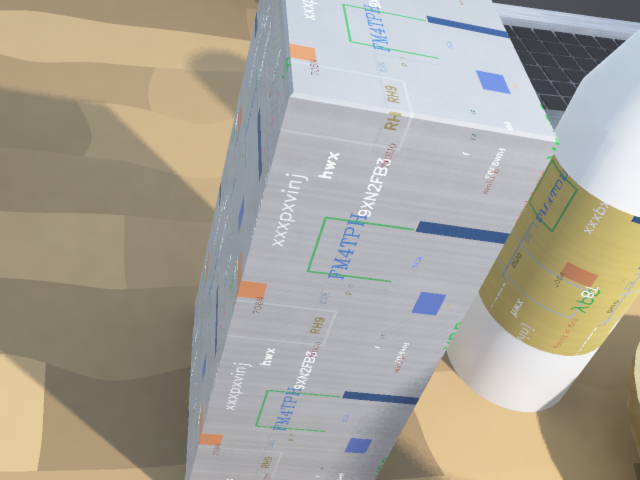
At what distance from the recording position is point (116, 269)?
1.175 ft

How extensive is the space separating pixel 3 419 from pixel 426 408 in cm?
16.8

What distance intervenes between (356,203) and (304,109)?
0.099 feet

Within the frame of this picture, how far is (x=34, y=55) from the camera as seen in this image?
46.1 cm

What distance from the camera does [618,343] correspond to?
1.327 feet

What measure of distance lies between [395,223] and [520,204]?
0.101 feet

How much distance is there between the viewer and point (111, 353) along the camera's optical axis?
1.066 ft

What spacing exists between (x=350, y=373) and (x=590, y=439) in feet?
0.543

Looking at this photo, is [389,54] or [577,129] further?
[577,129]

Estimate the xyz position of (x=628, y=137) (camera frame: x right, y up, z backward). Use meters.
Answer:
(0.102, 0.034, -0.267)

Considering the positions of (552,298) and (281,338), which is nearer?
(281,338)

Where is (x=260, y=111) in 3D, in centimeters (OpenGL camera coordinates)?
(-1.6, 3.4, -21.6)

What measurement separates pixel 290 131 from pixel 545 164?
61 mm

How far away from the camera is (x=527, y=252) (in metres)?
0.312

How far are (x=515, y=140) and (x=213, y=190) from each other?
0.820 ft

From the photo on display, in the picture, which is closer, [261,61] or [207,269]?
[261,61]

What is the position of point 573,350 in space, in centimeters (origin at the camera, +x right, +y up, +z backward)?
(10.3, -4.5, -32.8)

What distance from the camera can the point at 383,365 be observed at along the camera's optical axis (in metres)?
0.238

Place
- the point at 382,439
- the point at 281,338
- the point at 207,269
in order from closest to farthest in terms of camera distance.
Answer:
1. the point at 281,338
2. the point at 382,439
3. the point at 207,269

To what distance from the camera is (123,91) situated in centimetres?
45.7

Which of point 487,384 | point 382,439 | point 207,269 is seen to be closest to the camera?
point 382,439

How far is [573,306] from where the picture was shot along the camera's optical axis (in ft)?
1.020

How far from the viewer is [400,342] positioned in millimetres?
231
